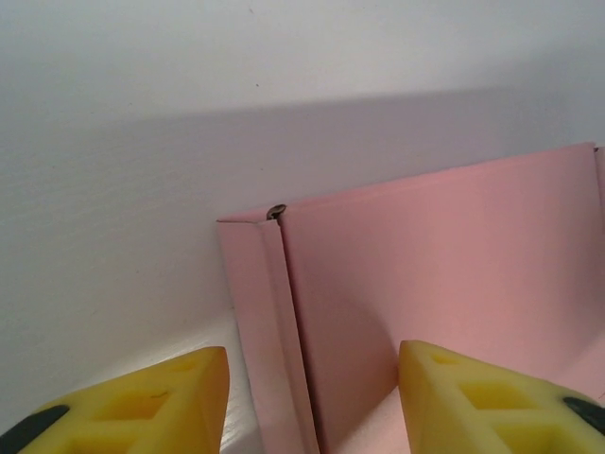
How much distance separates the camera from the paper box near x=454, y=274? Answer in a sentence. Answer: The camera sees the paper box near x=454, y=274 at a depth of 0.111 metres.
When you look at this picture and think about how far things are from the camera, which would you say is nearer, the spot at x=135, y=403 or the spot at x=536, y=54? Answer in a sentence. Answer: Of the spot at x=536, y=54 and the spot at x=135, y=403, the one nearer the lens is the spot at x=135, y=403.
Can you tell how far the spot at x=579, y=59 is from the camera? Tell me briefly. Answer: The spot at x=579, y=59 sits 0.220 metres from the camera.
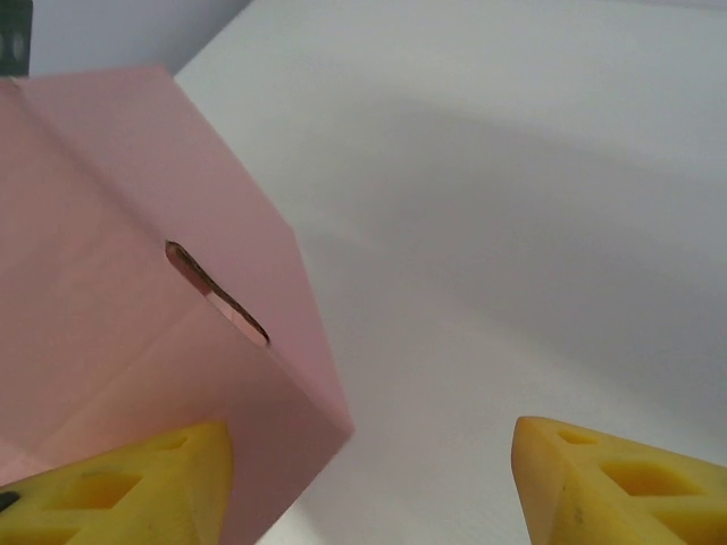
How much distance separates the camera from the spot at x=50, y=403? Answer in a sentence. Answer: The camera sees the spot at x=50, y=403 at a depth of 0.081 metres.
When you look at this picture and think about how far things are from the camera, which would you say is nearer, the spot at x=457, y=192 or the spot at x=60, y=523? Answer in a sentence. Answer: Of the spot at x=60, y=523 and the spot at x=457, y=192, the one nearer the lens is the spot at x=60, y=523.
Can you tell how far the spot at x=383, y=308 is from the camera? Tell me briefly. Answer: The spot at x=383, y=308 sits 0.343 metres from the camera.
